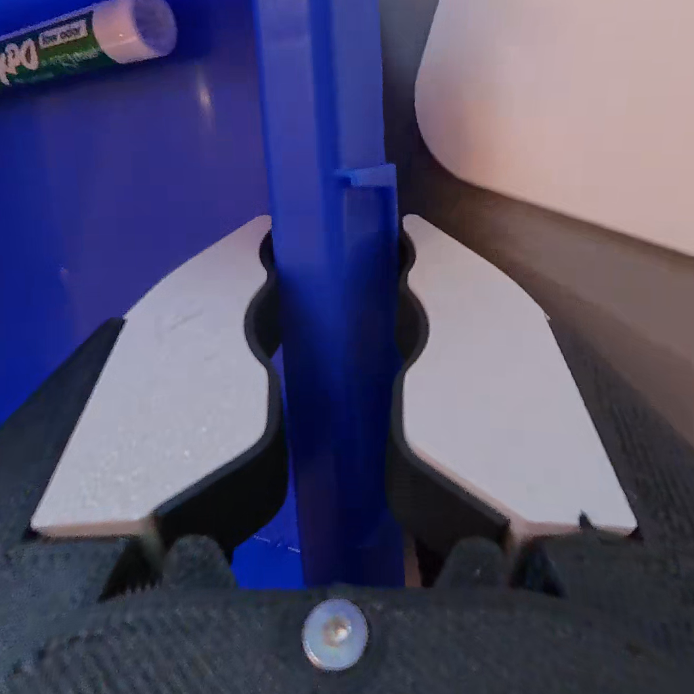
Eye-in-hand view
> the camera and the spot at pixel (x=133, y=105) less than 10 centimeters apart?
no
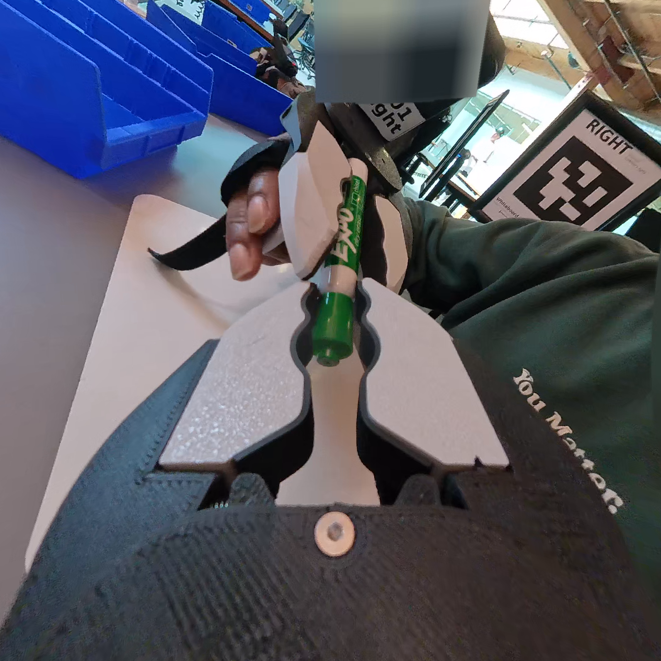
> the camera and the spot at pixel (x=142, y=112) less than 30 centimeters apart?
no
